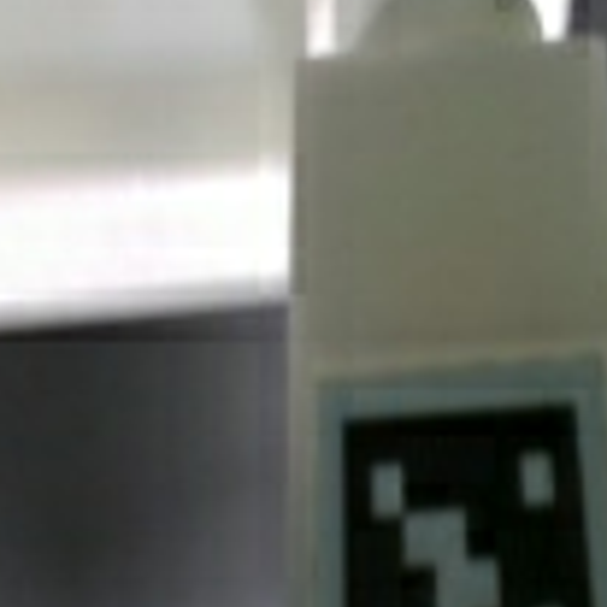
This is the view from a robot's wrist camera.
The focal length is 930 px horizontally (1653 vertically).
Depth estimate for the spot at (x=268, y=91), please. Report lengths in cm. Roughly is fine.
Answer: 24 cm
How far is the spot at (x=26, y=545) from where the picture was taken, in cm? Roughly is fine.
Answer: 36 cm
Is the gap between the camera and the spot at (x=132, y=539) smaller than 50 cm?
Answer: yes
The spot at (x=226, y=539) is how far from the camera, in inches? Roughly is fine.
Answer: 15 in
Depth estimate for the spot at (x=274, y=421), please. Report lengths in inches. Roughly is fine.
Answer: 13 in
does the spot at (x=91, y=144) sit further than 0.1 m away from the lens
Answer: yes
